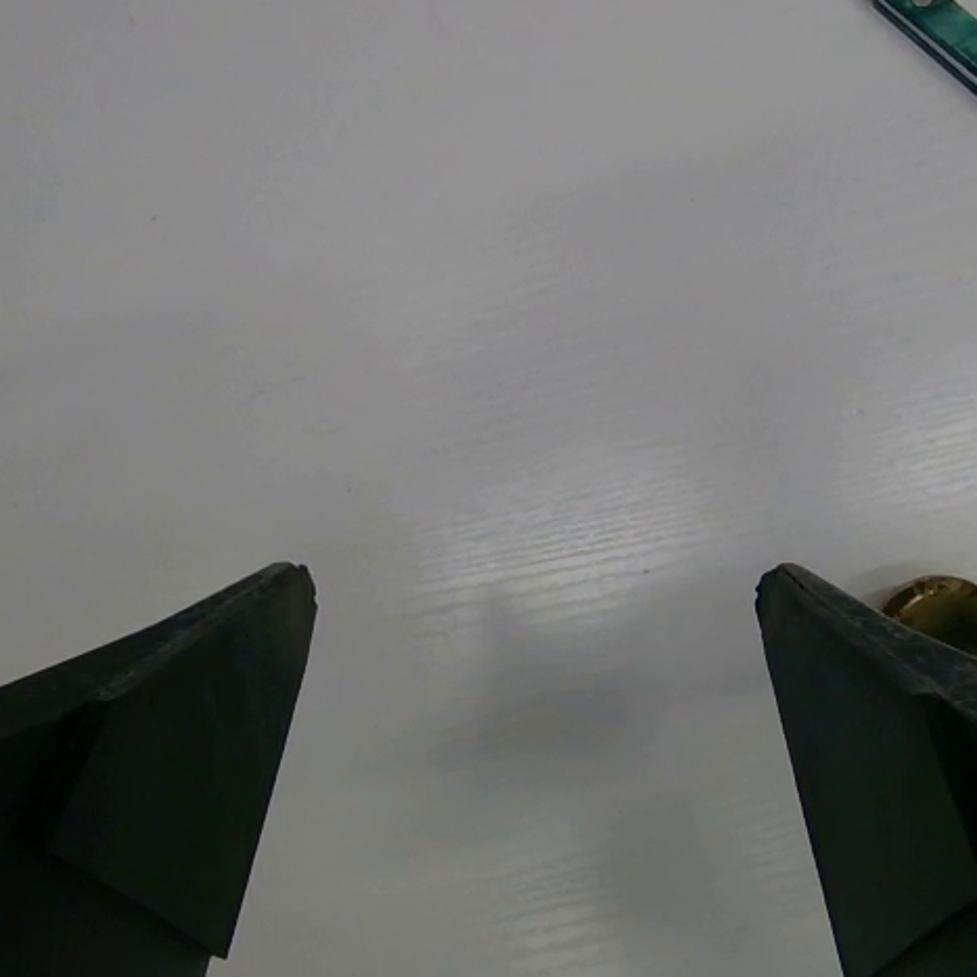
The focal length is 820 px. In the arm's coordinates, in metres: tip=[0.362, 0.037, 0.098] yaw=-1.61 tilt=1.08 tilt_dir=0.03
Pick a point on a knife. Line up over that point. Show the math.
Knife: at (959, 40)
Going straight down, the gripper lands at: (586, 597)
Gap right in the picture ≈ 0.112 m
Gap up in the picture ≈ 0.159 m
Picture right, in the arm's axes = (cos(yaw), sin(yaw)) = (cos(-1.61), sin(-1.61)) = (-0.039, -0.999)
Picture up, in the arm's axes = (-sin(yaw), cos(yaw)) = (0.999, -0.039)
Move = gap right × picture right + gap up × picture up = 0.112 × (-0.039, -0.999) + 0.159 × (0.999, -0.039) = (0.154, -0.118) m
New position = tip + move = (0.362, 0.037) + (0.154, -0.118) = (0.516, -0.081) m
Length of the move = √(0.154² + (-0.118)²) = 0.194 m
Lined up before moving (within 0.02 m)? 0.194 ≥ 0.02, so no
